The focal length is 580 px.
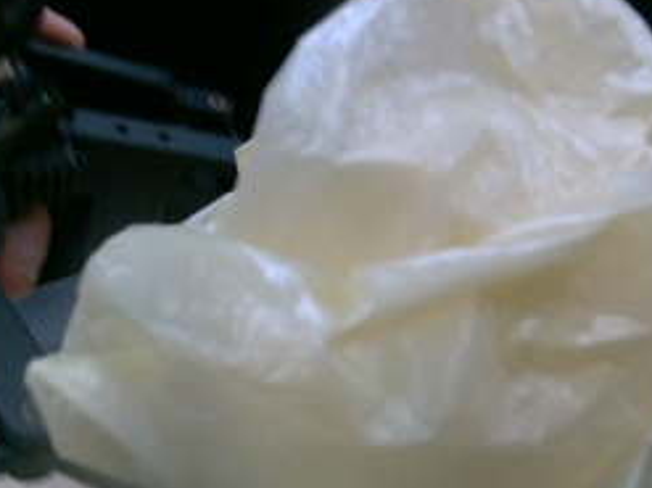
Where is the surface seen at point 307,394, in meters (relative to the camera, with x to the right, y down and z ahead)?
(-0.002, 0.016, 0.062)

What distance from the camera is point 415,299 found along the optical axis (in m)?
0.063

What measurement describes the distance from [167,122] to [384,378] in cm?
13.1

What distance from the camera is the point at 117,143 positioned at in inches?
5.96

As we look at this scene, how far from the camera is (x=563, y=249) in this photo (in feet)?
0.203

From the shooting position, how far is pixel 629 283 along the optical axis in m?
0.062

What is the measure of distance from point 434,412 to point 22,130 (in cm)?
12.7

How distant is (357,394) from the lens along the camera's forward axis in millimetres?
61

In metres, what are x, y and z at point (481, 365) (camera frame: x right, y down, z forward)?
(0.017, 0.013, 0.061)

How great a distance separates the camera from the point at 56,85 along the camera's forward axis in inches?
6.37

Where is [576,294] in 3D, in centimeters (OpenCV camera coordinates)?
(2.9, 0.6, 6.2)

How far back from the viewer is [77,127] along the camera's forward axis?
5.88 inches

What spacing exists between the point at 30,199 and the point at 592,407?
14.1cm

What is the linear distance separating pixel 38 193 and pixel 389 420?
0.409 feet

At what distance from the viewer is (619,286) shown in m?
0.062

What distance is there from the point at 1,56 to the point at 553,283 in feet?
0.478

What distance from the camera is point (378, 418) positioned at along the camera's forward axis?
0.060 metres
